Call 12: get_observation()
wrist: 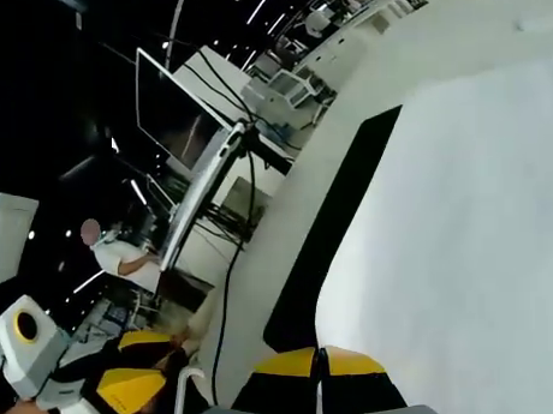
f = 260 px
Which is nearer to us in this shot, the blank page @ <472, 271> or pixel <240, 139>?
the blank page @ <472, 271>
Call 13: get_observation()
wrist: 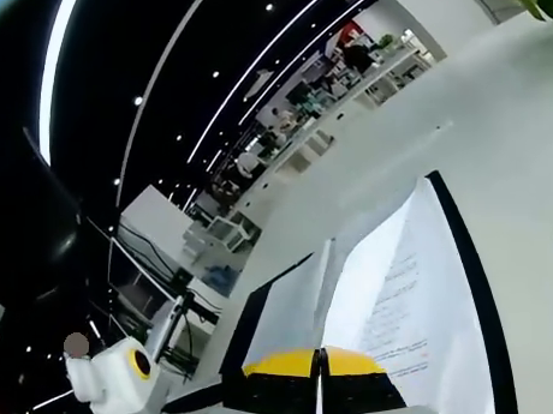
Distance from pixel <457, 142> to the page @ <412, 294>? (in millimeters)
257 mm
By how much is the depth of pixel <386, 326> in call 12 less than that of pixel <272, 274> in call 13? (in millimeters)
433 mm
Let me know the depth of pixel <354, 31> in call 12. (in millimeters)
1877 mm
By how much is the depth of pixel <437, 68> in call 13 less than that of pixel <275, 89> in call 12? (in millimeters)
2445 mm
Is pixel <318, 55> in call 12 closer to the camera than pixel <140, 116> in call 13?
yes
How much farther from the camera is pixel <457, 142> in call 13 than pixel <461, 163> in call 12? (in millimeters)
150 mm
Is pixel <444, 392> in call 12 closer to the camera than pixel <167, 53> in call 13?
yes
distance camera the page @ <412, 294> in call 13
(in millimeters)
190 mm
